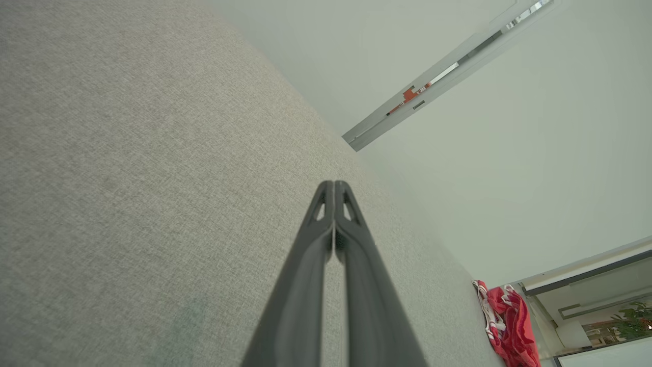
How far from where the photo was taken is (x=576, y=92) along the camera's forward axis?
62.1 centimetres

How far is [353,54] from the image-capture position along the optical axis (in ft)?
2.151

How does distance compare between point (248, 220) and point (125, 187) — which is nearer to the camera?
point (125, 187)

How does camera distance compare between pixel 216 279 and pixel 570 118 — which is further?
pixel 570 118

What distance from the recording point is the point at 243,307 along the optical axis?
0.572 ft

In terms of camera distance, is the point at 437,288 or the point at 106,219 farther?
the point at 437,288

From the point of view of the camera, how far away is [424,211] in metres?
0.923

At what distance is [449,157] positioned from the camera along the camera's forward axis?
785 mm

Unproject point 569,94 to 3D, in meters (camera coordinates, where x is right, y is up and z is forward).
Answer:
(0.639, 0.211, 0.626)

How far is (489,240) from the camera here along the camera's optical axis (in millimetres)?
960

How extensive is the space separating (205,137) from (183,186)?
0.056m

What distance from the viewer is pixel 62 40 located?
0.174 m

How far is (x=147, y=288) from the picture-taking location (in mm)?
141

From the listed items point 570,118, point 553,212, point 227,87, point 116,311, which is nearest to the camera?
point 116,311

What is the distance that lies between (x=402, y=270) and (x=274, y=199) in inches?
8.76

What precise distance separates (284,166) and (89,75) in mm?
178

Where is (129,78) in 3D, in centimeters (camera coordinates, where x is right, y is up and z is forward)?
(-16.3, 7.9, 19.8)

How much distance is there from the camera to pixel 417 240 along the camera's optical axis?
1.513 ft

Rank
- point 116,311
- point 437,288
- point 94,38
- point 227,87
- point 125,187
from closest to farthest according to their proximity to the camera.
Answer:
point 116,311, point 125,187, point 94,38, point 227,87, point 437,288

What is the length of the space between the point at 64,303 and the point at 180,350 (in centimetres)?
6.5

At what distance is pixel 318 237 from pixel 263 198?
17.1 cm

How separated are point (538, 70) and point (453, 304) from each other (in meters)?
0.612

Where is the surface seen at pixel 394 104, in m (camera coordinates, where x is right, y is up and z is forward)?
(0.194, 0.203, 0.719)
